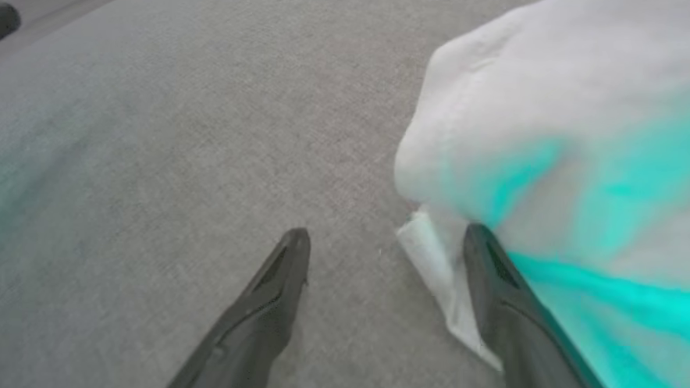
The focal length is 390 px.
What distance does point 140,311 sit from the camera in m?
0.132

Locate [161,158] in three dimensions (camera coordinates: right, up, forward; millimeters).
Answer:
(-84, 16, 186)

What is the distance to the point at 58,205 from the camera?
18.5 centimetres

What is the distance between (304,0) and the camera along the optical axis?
27.2 centimetres

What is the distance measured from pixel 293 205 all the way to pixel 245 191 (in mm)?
24

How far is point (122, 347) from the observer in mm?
125

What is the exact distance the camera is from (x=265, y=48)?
232mm

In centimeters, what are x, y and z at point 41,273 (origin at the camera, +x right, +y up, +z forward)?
(-11.7, -3.1, 15.6)

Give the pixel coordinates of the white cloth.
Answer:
[663, 129]

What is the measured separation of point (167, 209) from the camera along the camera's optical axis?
0.161 m

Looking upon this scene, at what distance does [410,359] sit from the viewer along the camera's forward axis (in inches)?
3.66

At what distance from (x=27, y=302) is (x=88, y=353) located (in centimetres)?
4.2

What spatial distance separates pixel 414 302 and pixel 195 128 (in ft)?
0.468

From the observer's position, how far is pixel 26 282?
15.5cm

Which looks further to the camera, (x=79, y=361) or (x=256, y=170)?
(x=256, y=170)

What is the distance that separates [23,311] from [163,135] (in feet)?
0.307

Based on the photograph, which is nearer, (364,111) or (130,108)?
(364,111)

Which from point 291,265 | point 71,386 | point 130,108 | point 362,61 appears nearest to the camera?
point 291,265
